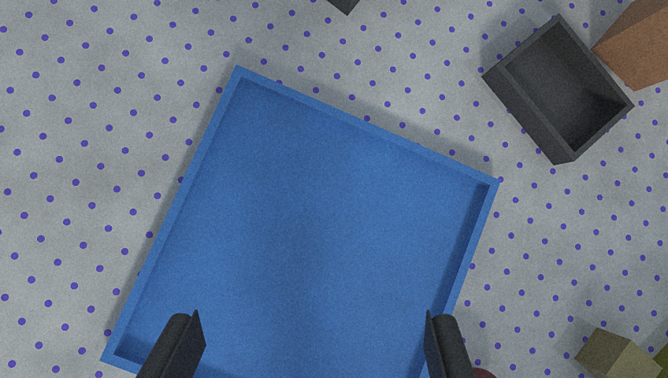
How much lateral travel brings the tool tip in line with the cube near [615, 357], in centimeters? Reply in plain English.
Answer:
Relative to the jaws, the side-to-side position of the cube near [615, 357] is 22.1 cm right.
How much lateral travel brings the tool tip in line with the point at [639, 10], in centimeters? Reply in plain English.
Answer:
Relative to the jaws, the side-to-side position of the point at [639, 10] is 25.3 cm right.
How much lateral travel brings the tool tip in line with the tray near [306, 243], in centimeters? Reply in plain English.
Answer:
Relative to the jaws, the side-to-side position of the tray near [306, 243] is 2.2 cm left.
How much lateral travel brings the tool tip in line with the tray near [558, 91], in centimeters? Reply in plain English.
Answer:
Relative to the jaws, the side-to-side position of the tray near [558, 91] is 19.8 cm right.
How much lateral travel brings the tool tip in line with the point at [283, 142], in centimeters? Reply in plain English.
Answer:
Relative to the jaws, the side-to-side position of the point at [283, 142] is 4.3 cm left.
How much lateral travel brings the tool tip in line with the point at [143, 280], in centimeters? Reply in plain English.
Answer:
Relative to the jaws, the side-to-side position of the point at [143, 280] is 14.0 cm left.
